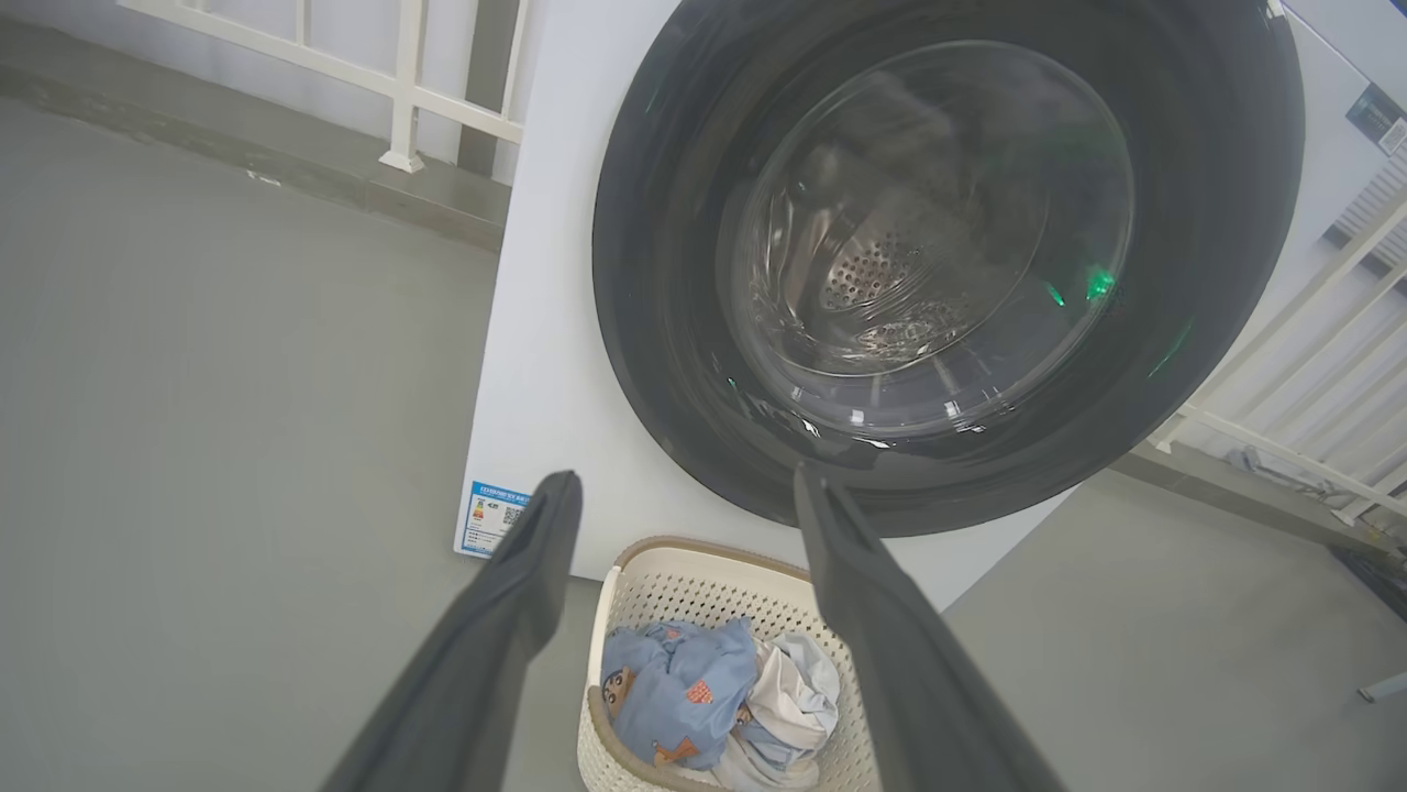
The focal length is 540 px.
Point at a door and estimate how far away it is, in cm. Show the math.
Location: (660, 276)
Endpoints: (593, 268), (1272, 268)
Size in pixels = 1272 - 593 = 679 px
Real size ≈ 46.2 cm
Depth = focal length · real size / size in pixels = 540 · 46.2 / 679 = 36.7 cm
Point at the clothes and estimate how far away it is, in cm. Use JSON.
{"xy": [713, 699], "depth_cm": 44.8}
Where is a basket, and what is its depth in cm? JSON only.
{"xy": [704, 550], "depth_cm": 55.0}
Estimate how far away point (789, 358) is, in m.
0.476
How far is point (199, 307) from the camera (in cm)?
71.4
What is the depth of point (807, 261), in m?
0.439
